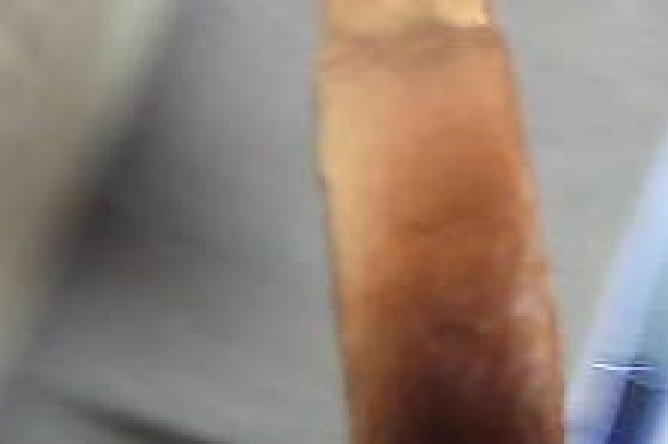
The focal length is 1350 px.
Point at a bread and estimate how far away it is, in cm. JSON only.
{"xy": [448, 317], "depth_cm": 9.9}
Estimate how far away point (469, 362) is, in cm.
9.9
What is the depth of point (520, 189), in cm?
10.1
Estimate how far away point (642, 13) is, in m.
0.482
